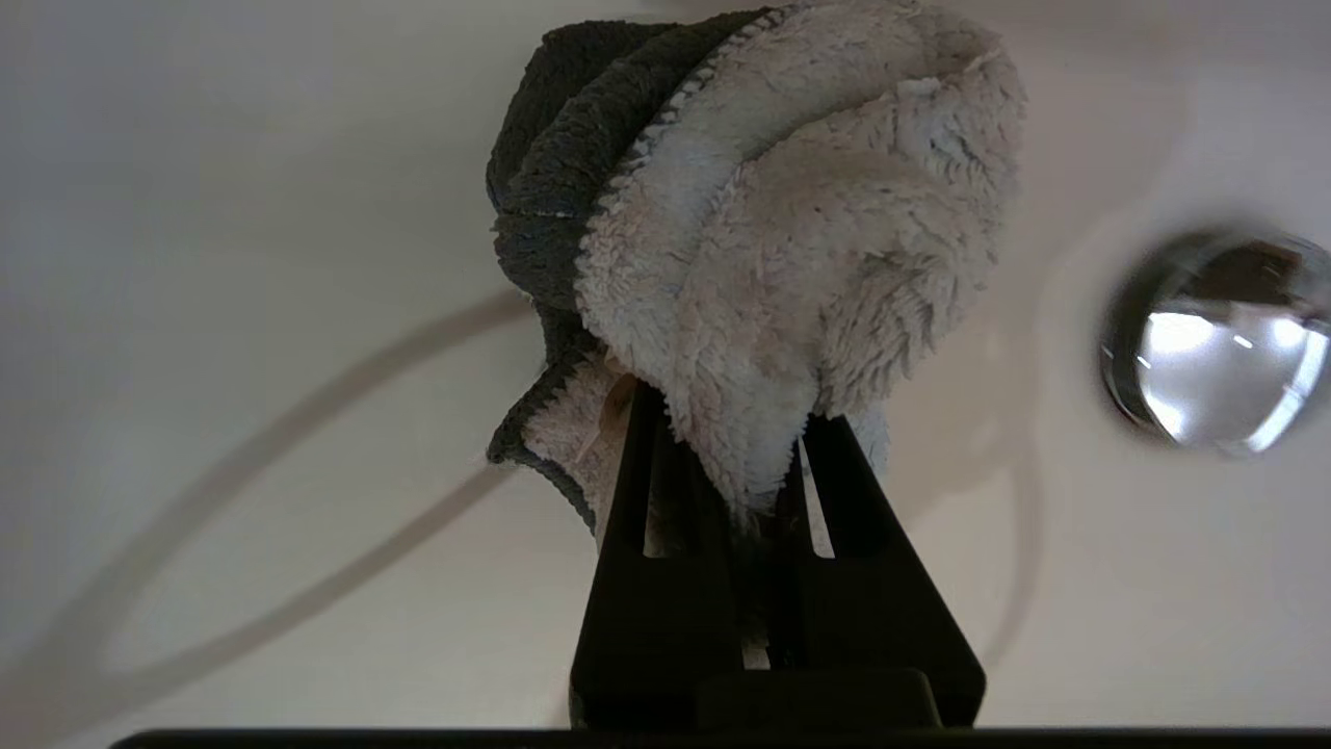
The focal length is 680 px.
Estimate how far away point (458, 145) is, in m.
0.16
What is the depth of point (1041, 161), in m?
0.20
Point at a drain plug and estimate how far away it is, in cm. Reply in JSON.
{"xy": [1216, 344], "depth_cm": 20.8}
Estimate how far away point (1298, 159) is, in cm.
20.9
